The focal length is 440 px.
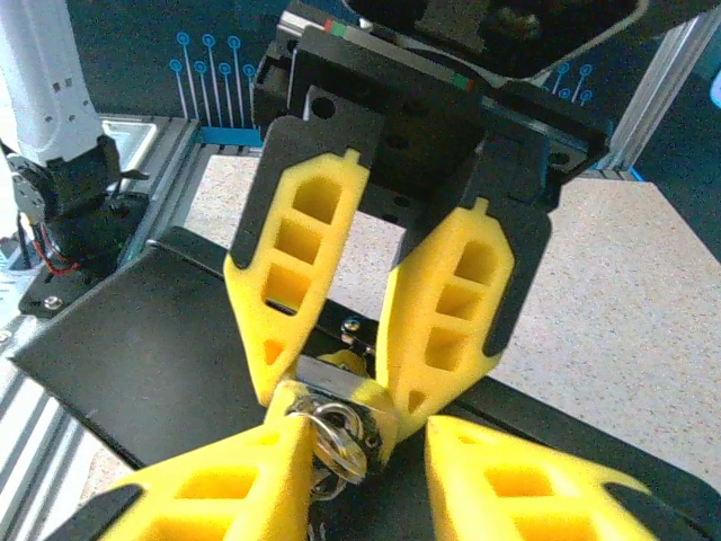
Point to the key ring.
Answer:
(340,442)

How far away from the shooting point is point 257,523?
5.5 cm

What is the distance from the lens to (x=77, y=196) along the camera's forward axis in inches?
16.23

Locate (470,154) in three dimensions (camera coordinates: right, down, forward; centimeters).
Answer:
(3.0, -3.3, 12.1)

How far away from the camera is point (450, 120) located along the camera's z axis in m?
0.113

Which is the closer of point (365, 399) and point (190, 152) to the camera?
point (365, 399)

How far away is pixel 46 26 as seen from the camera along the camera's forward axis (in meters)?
0.321

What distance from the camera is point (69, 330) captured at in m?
0.157

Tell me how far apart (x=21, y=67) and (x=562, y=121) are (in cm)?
38.3

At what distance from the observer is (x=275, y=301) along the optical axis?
11.0 cm

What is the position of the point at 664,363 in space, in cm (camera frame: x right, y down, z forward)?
(31.7, 9.3, 45.9)

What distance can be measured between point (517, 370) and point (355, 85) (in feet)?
1.277

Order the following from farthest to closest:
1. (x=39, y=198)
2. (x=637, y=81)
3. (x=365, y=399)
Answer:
(x=637, y=81) → (x=39, y=198) → (x=365, y=399)

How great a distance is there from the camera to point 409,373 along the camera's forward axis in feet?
0.366

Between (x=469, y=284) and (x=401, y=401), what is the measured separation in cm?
3.4

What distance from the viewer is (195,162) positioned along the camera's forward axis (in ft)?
2.178

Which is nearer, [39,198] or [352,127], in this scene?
[352,127]

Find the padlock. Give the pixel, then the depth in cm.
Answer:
(336, 380), 11.2 cm

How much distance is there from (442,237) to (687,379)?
473 millimetres
